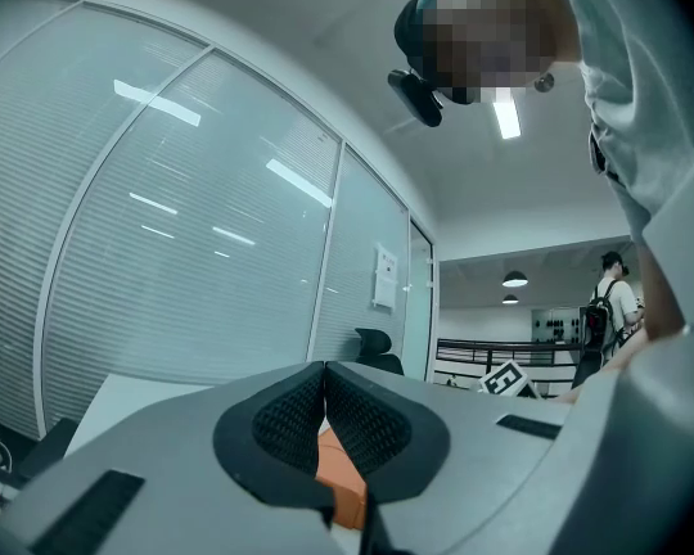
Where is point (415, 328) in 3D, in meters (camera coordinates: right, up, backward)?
(0.858, -0.630, -2.349)

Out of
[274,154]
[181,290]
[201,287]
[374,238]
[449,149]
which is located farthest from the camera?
[449,149]

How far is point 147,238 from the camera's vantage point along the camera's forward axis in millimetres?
499

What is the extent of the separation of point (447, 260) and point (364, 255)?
227.5cm

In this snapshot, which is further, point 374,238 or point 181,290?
point 374,238

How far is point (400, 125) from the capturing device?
1989 millimetres

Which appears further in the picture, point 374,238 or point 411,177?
point 411,177

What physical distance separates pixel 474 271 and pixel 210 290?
19.647ft

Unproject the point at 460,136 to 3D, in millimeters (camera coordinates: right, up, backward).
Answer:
(1806, 2121, -2392)

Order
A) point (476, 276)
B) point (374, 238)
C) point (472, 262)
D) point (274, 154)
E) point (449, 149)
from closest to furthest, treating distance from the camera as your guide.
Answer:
1. point (274, 154)
2. point (374, 238)
3. point (449, 149)
4. point (472, 262)
5. point (476, 276)

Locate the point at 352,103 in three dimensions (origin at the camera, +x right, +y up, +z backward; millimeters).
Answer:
(115, 1930, -1711)

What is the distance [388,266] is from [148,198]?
175.6 centimetres

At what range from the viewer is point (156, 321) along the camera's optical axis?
51.5 centimetres

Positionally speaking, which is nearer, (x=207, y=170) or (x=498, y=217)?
(x=207, y=170)

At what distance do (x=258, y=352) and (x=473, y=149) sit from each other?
3.885m

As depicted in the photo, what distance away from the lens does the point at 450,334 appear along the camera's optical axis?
6.001 m

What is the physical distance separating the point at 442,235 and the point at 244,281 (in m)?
3.420

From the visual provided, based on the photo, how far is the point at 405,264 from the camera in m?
2.121

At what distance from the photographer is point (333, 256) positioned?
49.04 inches

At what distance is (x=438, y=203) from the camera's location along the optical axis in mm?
3511

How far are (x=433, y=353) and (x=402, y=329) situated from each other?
3.823 feet

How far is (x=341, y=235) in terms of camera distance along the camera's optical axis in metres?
1.326

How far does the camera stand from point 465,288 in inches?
214.94
